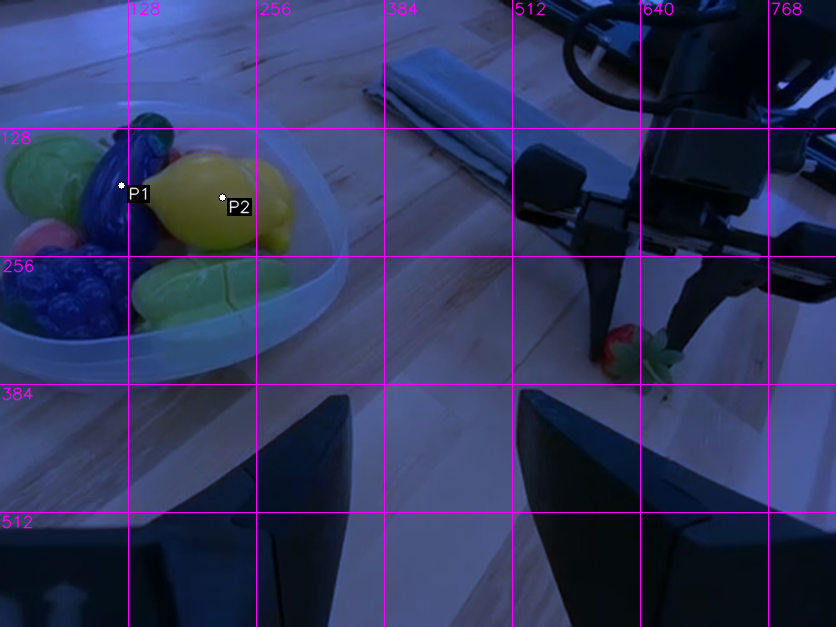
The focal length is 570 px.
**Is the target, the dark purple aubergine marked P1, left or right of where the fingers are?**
Left.

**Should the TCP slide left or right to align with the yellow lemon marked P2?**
Left.

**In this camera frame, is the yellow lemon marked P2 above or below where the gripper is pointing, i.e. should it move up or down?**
Up.

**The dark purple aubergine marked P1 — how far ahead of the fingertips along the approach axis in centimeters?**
16 centimetres.

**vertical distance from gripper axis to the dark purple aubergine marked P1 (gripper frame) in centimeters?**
3 centimetres up.

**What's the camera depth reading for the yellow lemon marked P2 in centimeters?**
25 centimetres.

